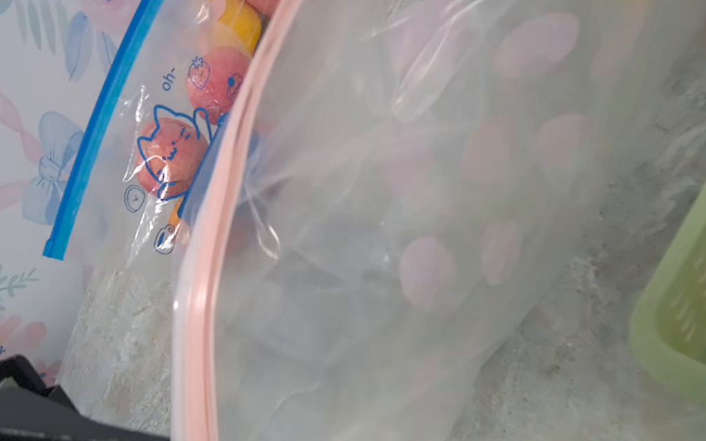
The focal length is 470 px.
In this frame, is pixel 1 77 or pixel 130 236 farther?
pixel 1 77

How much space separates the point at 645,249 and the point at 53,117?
2.170 ft

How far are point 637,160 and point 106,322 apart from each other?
528 mm

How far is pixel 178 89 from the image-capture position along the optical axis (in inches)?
14.41

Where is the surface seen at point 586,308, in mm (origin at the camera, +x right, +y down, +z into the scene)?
(119, 45, 263)

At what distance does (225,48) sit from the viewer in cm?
39.2

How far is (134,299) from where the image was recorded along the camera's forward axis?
1.644 ft

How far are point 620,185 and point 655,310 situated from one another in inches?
4.77

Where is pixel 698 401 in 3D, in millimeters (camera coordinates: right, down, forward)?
(104, 53, 158)

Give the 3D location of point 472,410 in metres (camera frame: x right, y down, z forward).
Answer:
(0.066, 0.102, 0.269)

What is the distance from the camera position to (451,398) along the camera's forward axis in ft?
0.913

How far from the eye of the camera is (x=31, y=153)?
0.574 metres

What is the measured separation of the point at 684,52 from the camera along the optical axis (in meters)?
0.292

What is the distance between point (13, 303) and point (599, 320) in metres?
0.653

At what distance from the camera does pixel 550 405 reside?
0.829 ft

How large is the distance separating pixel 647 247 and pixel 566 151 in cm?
6.9

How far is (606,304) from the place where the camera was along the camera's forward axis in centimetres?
25.9

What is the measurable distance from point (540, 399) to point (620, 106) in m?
0.158

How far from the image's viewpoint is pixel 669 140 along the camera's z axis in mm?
277

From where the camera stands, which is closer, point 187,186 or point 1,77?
point 187,186
